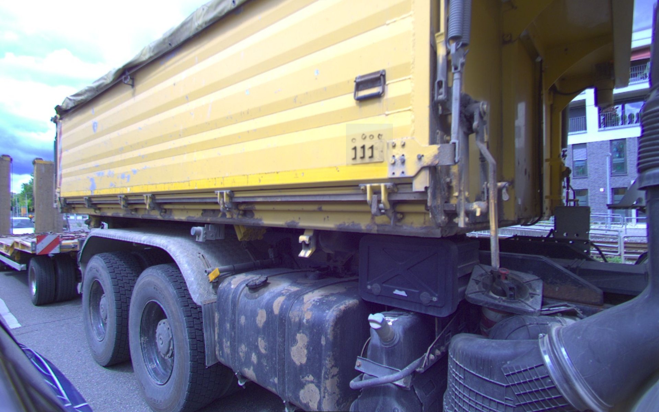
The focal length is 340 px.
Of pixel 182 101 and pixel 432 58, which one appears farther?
pixel 182 101

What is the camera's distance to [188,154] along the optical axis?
176cm

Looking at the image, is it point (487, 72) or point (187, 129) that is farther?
point (187, 129)

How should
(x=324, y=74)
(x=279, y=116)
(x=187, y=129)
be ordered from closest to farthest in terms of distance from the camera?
(x=324, y=74)
(x=187, y=129)
(x=279, y=116)

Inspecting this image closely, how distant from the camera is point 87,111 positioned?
3.34m

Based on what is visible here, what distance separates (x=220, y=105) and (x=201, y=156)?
258mm

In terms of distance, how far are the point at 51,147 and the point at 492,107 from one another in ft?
16.7

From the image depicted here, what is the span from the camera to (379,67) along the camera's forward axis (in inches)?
44.0

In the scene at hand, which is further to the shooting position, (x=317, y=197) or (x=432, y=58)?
(x=317, y=197)

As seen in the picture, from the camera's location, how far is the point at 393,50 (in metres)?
1.16

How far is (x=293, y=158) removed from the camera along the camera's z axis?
1502 mm

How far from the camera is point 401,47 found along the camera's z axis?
114 centimetres

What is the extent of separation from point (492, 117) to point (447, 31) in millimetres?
388

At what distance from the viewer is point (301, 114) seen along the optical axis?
1.49 metres

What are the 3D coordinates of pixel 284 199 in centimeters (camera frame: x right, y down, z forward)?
(-19, -2, 158)

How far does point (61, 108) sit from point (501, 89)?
181 inches

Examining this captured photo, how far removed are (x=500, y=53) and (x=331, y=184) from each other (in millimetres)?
776

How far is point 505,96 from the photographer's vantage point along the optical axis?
4.04 feet

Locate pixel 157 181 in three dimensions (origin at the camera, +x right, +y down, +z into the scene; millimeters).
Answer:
(-1129, -152, 2320)

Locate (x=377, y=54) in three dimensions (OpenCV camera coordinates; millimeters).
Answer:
(187, -510, 1199)

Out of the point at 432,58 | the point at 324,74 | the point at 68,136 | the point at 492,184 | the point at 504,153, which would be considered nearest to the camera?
the point at 492,184

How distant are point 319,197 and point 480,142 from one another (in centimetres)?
67

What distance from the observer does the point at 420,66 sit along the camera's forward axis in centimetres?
113
